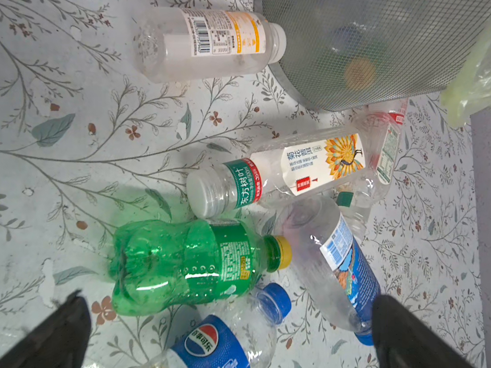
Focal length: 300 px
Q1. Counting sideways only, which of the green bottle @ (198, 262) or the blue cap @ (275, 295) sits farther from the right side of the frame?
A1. The green bottle

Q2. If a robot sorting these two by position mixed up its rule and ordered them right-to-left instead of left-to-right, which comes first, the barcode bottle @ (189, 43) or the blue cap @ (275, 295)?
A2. The blue cap

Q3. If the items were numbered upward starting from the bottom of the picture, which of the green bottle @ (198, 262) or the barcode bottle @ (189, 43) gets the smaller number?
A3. The green bottle

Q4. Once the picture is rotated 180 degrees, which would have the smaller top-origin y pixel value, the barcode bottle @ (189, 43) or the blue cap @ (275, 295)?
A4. The blue cap

